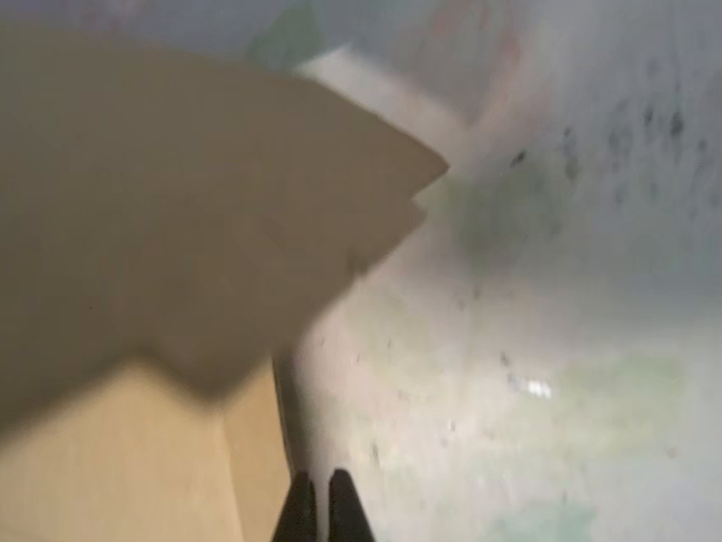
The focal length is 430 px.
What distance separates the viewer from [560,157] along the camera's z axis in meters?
0.123

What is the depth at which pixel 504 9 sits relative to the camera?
0.119 m

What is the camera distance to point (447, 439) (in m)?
0.151

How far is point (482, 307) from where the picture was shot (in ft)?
0.453

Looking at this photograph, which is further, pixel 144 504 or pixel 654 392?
pixel 144 504

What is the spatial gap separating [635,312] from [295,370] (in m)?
0.110

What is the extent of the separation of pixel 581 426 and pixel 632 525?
0.098 ft

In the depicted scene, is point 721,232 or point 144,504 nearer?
point 721,232

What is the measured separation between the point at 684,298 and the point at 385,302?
79 mm

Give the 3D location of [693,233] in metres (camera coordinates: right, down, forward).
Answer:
(0.082, -0.009, 0.117)

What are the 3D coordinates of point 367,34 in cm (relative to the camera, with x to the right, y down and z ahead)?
(0.2, -6.9, 13.2)

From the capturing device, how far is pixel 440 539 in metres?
0.161

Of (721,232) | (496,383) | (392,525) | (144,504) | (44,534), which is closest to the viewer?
(721,232)

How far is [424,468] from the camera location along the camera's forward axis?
0.515 ft

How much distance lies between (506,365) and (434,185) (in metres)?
0.056

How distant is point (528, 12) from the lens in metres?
0.117

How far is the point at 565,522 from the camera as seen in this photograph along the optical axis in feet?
0.473

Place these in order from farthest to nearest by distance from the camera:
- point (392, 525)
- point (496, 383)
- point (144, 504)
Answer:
point (144, 504) → point (392, 525) → point (496, 383)

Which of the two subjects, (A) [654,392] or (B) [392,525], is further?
(B) [392,525]

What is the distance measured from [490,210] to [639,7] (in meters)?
0.057

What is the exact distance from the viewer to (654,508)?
0.443ft

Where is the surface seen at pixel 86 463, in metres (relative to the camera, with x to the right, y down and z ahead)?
(-0.146, 0.095, 0.218)

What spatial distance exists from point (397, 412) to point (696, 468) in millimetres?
82
